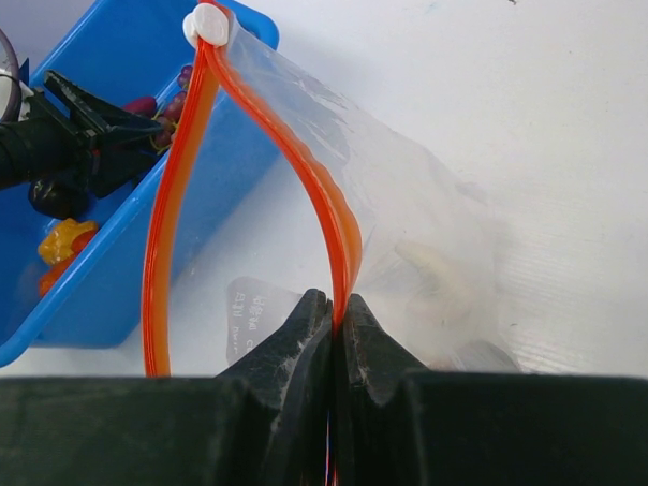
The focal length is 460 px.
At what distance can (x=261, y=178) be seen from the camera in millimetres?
507

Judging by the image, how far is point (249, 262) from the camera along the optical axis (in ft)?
1.557

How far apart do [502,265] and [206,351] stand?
28.7cm

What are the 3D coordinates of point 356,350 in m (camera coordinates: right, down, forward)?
(0.007, 0.022, 0.097)

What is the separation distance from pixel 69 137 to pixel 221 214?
0.165 meters

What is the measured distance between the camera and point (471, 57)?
0.460 meters

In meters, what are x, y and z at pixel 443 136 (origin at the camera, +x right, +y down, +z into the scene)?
(0.114, -0.101, 0.438)

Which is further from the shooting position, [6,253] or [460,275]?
[6,253]

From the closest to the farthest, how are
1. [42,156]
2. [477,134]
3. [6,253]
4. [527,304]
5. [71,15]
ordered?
[527,304] < [477,134] < [42,156] < [6,253] < [71,15]

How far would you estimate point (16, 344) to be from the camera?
39.0 cm

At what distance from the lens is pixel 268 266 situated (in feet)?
1.519

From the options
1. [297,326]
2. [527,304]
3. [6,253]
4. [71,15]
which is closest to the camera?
[297,326]

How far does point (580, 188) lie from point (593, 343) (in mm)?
126

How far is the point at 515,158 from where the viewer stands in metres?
0.400

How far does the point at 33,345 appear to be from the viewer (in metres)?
0.422

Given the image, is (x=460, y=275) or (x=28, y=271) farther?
(x=28, y=271)

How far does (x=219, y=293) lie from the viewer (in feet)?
1.559

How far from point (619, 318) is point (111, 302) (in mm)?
437

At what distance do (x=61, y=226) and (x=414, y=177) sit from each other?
0.450 metres

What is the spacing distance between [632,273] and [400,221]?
0.586 ft

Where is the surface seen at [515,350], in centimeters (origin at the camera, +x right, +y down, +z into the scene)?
(14.4, 8.1, 34.2)

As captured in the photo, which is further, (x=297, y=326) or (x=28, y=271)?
(x=28, y=271)

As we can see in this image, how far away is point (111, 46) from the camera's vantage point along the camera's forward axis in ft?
1.923
